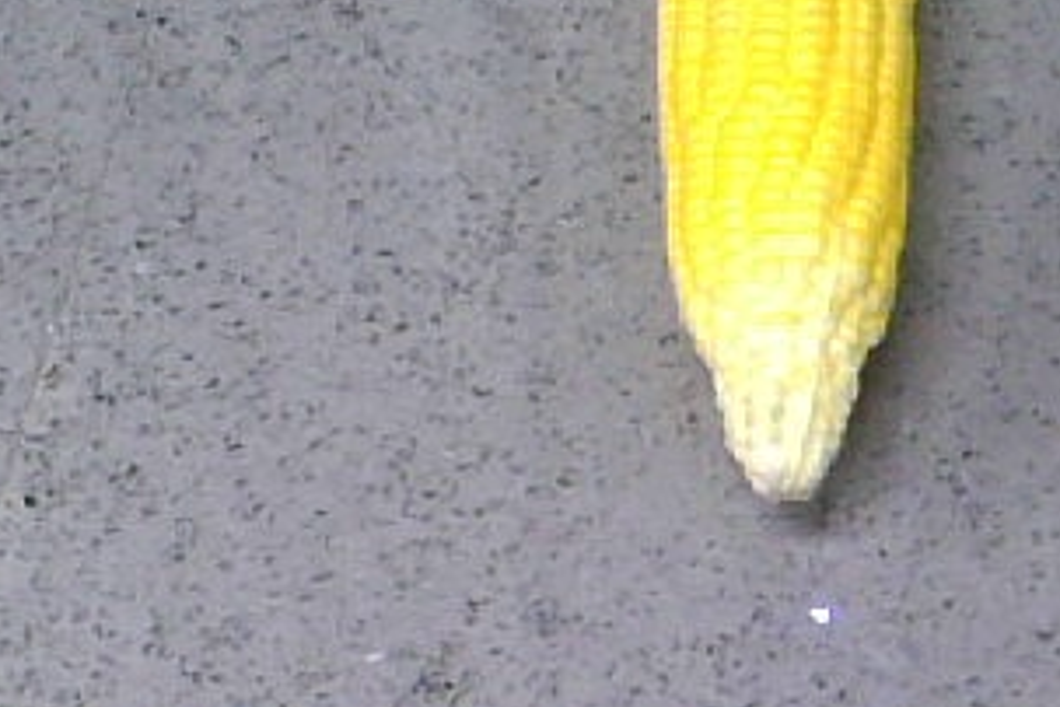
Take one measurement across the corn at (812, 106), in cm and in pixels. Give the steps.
Real size ≈ 4.7 cm
Edges: (659, 106), (918, 106)
Size in pixels = 918 − 659 = 259 px
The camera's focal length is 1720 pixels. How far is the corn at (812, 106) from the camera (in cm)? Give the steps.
Depth = focal length × real size ÷ size in pixels = 1720 × 4.7 ÷ 259 = 31.2 cm
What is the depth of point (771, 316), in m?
0.287
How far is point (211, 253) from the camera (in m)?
0.343
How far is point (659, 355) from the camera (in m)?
0.328
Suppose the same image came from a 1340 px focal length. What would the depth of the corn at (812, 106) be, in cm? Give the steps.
Depth = focal length × real size ÷ size in pixels = 1340 × 4.7 ÷ 259 = 24.3 cm
